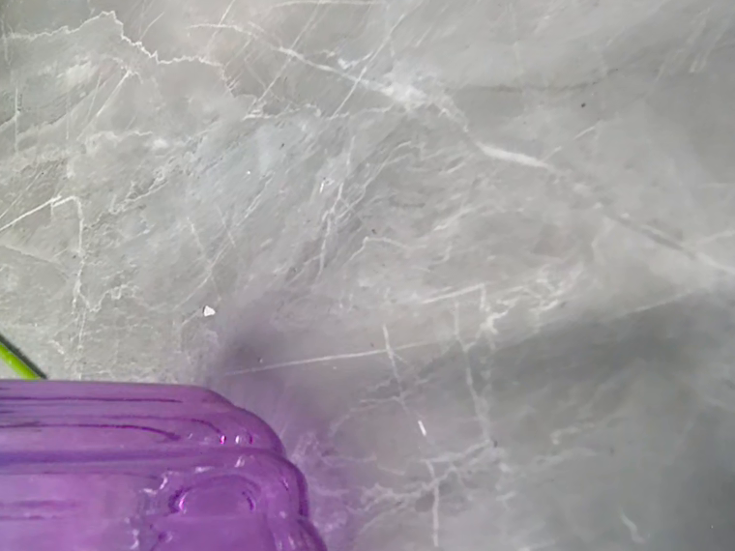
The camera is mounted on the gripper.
* **the surface at (90, 131) camera range:** 328 mm.
* **the surface at (81, 42) or the surface at (710, 395) in front:** The surface at (710, 395).
* **the surface at (90, 270)-the surface at (340, 73) closer to camera:** The surface at (340, 73).
* **estimated 3D distance, the surface at (258, 18) to the surface at (90, 270):** 132 mm.
* **the surface at (188, 336) z-depth:** 244 mm.
* **the surface at (258, 18) depth estimate:** 274 mm.
